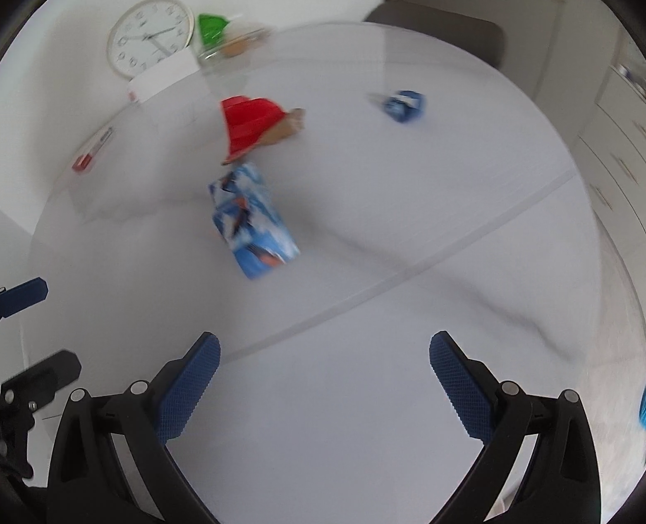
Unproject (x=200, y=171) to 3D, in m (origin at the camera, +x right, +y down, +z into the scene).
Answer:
(-0.146, -0.107, 0.265)

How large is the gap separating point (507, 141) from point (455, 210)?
0.534 ft

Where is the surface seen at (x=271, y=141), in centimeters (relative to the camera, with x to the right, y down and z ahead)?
(-5.6, -13.1, 25.1)

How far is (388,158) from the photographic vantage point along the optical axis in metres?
0.237

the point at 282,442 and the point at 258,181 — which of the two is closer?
the point at 282,442

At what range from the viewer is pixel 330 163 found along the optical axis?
242 mm

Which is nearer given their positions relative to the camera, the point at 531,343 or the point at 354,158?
the point at 531,343

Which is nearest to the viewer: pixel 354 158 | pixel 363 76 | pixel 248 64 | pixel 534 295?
pixel 534 295

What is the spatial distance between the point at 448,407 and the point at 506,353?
62 millimetres

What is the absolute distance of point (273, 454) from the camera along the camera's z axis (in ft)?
0.472

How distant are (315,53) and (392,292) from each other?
49.2cm

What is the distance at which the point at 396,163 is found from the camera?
0.233m

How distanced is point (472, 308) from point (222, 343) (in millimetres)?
196

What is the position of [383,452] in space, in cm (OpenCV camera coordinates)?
(4.2, 13.2, 13.7)

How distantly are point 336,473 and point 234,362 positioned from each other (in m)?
0.113

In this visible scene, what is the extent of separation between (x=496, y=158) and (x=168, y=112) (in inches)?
21.65

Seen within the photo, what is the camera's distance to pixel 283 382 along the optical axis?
16.6 centimetres

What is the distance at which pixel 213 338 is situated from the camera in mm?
103

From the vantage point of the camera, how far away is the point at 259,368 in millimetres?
172

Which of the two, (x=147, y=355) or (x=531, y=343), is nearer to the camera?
(x=531, y=343)

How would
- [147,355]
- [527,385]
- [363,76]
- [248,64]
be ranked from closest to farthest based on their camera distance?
[527,385] → [147,355] → [363,76] → [248,64]

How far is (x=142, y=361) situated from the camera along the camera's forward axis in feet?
0.595

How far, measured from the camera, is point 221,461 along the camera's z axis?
0.142 meters
